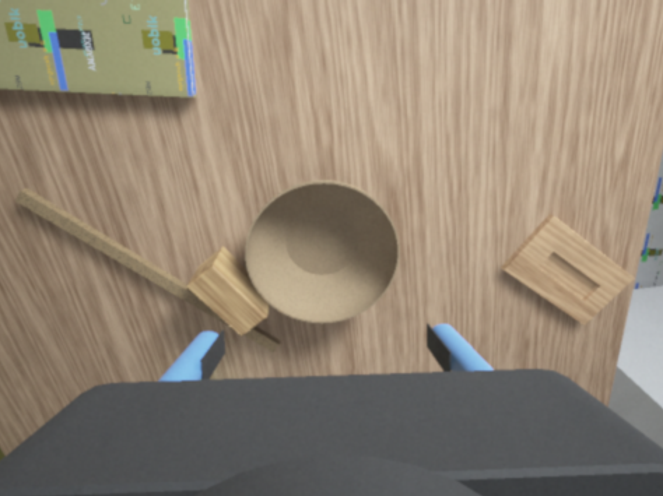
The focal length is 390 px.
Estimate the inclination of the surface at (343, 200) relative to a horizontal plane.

~34 deg

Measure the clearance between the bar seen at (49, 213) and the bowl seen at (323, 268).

~5.8cm

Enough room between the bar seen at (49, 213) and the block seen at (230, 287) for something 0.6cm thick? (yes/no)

Yes

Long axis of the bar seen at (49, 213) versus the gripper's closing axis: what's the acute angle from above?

~39 deg

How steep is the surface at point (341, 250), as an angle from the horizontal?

~0 deg

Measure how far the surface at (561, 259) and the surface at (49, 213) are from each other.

~50.5cm

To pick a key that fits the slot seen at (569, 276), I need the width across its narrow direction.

~2.2cm

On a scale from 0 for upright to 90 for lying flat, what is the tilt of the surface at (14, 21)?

~90 deg

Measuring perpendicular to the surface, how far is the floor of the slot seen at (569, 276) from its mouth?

~0.4cm

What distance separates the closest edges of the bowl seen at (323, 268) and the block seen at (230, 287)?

~0.9cm

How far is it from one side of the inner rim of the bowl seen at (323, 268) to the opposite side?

~13.7cm

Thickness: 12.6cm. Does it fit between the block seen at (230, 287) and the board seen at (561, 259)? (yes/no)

Yes

